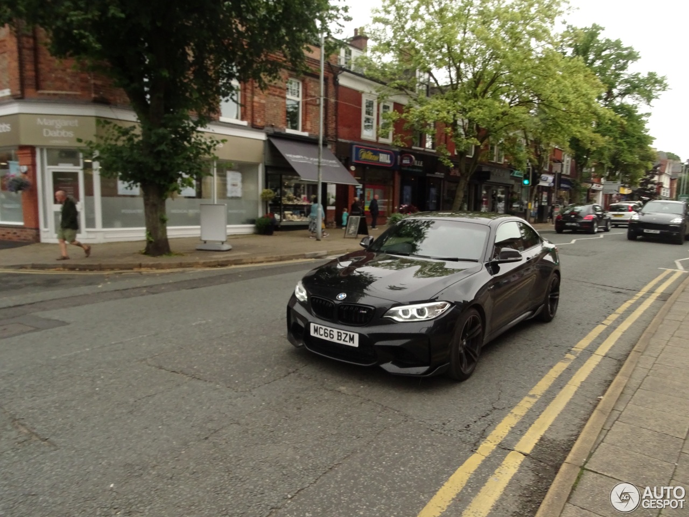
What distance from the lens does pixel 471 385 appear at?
4.45 m

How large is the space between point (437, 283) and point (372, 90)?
69.2 feet

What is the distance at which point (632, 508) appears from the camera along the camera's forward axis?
263 cm

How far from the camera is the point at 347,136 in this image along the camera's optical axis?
22.7m

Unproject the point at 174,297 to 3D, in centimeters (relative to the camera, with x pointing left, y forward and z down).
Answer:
(286, 797, 65)

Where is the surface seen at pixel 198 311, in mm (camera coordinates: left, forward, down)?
(2143, 6977, 770)

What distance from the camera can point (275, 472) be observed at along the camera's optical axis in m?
2.96

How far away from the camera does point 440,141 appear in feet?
95.6

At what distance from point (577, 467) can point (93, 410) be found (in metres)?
3.53

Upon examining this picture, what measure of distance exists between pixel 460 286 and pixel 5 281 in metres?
9.39

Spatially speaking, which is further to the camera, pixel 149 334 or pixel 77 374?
pixel 149 334

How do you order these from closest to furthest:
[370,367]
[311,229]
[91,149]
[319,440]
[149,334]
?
1. [319,440]
2. [370,367]
3. [149,334]
4. [91,149]
5. [311,229]

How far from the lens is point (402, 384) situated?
14.3 ft

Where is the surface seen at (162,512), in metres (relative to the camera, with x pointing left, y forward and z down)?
(0.98, 2.57, 1.37)

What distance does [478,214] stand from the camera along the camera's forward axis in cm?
611

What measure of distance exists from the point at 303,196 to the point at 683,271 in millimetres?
14268

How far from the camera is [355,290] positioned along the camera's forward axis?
14.2 ft

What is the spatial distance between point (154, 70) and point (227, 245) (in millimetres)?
5012

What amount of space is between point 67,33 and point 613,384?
12.5m

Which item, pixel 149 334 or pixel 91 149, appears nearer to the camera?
pixel 149 334

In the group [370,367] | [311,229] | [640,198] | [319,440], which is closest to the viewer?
[319,440]

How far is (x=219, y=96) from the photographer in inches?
592

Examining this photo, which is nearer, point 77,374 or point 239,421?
point 239,421
